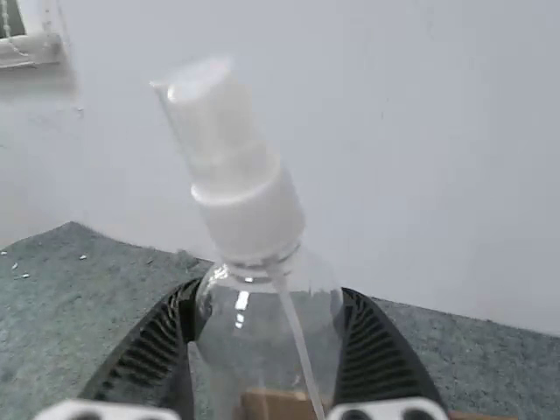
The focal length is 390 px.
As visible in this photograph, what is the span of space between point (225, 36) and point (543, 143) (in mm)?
275

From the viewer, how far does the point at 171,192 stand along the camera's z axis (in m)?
0.479

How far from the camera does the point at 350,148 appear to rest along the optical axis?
0.348m

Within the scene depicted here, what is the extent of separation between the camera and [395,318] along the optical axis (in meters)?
0.372

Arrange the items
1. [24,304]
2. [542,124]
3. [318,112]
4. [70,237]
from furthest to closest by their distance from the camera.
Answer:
[70,237] > [24,304] > [318,112] > [542,124]

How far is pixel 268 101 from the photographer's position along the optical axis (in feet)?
1.202

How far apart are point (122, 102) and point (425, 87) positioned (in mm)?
335

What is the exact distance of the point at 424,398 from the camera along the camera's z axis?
0.079 metres

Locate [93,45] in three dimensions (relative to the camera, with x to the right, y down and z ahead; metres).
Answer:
(-0.216, -0.183, 0.439)

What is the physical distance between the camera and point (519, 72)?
0.888 ft

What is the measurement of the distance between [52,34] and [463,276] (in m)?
0.498

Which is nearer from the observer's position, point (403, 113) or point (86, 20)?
point (403, 113)

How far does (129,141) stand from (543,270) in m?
0.446

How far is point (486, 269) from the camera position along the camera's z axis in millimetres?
338

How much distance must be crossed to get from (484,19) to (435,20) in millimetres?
32

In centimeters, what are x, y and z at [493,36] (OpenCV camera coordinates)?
(14.0, -11.9, 26.9)

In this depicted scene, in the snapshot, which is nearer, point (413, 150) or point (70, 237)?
point (413, 150)

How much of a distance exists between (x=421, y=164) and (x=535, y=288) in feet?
0.454

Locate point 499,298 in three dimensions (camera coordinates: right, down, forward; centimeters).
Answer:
(18.3, 7.7, 34.4)

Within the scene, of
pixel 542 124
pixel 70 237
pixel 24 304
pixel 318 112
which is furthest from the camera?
pixel 70 237

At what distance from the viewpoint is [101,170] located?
52.6cm

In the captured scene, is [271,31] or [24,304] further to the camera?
[24,304]

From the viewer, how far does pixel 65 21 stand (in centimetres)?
44.0
